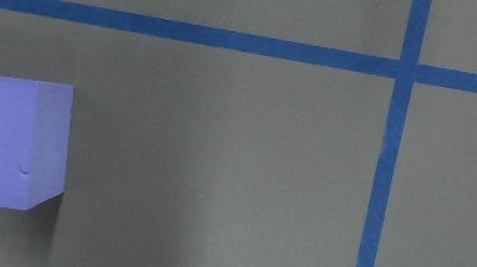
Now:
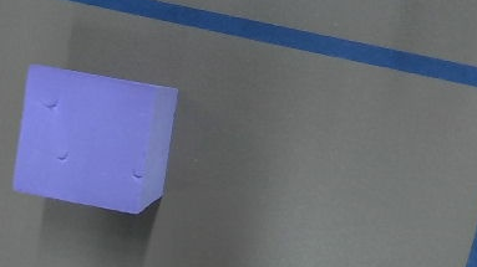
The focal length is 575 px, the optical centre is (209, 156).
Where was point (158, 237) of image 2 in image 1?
[62, 234]
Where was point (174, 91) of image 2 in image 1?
[69, 87]
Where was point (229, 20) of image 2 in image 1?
[121, 16]
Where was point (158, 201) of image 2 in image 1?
[59, 198]
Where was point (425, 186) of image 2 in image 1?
[318, 171]
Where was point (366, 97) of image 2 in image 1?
[257, 86]
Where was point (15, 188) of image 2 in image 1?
out of view
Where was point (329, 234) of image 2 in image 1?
[229, 221]
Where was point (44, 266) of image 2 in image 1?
out of view
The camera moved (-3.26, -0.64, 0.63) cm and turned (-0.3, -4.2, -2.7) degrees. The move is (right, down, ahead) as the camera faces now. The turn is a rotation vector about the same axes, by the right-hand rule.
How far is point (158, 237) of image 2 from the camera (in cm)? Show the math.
Match in image 1: (62, 234)
Lens distortion: small
Corrected for the turn = (62, 234) rotated by (0.3, 4.2, 2.7) degrees = (103, 224)
Shift in x = 103 - 158 = -55 px
Pixels from centre = 103 - 209 = -106 px
Depth = (focal length × move right - pixels from centre × move ahead) / shift = (575 × (-3.26) - (-106) × 0.63) / (-55) = (-1874.5 - (-66.78)) / (-55) = -1807.72 / (-55) = 32.9 cm
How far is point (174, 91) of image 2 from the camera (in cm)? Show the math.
Match in image 1: (69, 87)
Lens distortion: small
Corrected for the turn = (69, 87) rotated by (0.3, 4.2, 2.7) degrees = (116, 80)
Shift in x = 116 - 174 = -58 px
Pixels from centre = 116 - 209 = -93 px
Depth = (focal length × move right - pixels from centre × move ahead) / shift = (575 × (-3.26) - (-93) × 0.63) / (-58) = (-1874.5 - (-58.59)) / (-58) = -1815.91 / (-58) = 31.3 cm
